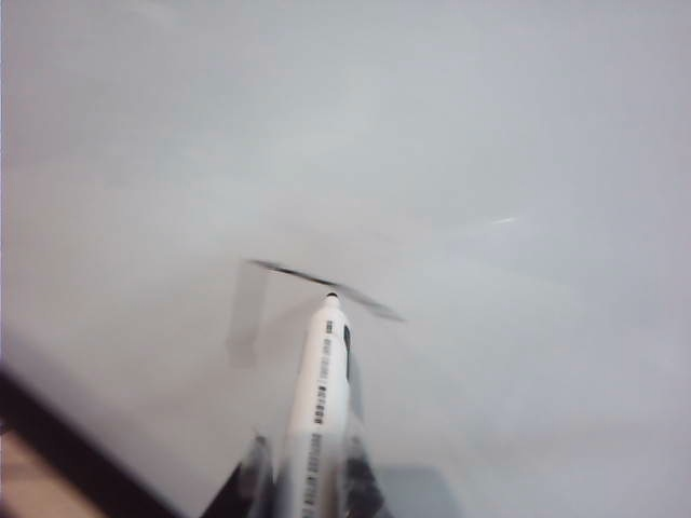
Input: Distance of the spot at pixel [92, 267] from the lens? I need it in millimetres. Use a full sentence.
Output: In camera coordinates, the spot at pixel [92, 267] has a depth of 389 mm.
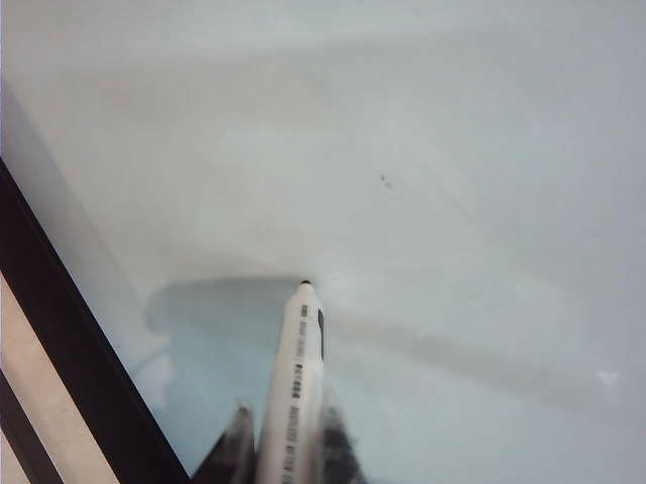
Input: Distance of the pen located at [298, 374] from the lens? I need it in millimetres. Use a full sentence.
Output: In camera coordinates, the pen located at [298, 374] has a depth of 115 mm.
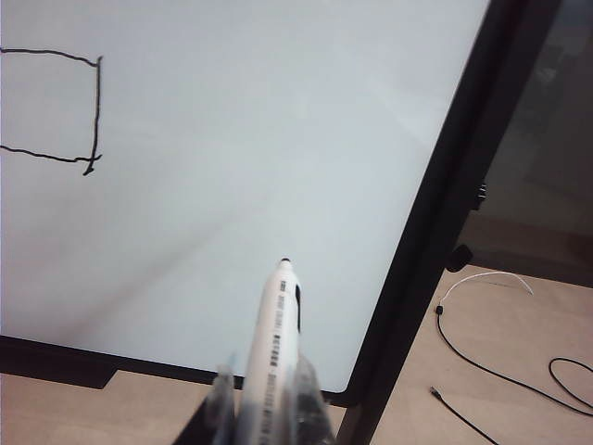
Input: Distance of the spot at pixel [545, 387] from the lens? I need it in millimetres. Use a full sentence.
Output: In camera coordinates, the spot at pixel [545, 387] has a depth of 1496 mm.
